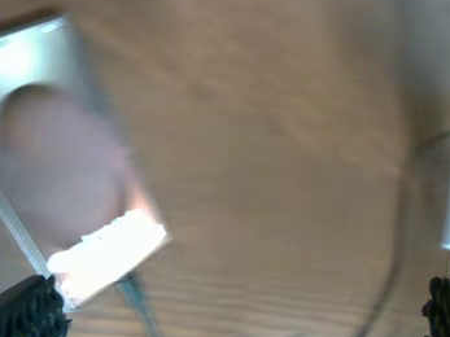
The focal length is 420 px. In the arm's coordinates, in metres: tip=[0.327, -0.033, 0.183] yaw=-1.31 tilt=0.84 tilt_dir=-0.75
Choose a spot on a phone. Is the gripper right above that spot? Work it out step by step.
Phone: pixel (69, 196)
Spot straight below the gripper: (17, 197)
Offset right in the picture ≈ 0.028 m
Offset up in the picture ≈ -0.001 m
Picture right, in the arm's axes = (cos(yaw), sin(yaw)) = (cos(-1.31), sin(-1.31)) = (0.258, -0.966)
Picture up, in the arm's axes = (-sin(yaw), cos(yaw)) = (0.966, 0.258)
Move = offset right × picture right + offset up × picture up = 0.028 × (0.258, -0.966) + (-0.001) × (0.966, 0.258) = (0.006, -0.027) m
Goal = tip + move = (0.327, -0.033) + (0.006, -0.027) = (0.333, -0.060) m
Length of the move = √(0.006² + (-0.027)²) = 0.028 m
Lined up (within 0.02 m)? 0.028 ≥ 0.02, so no
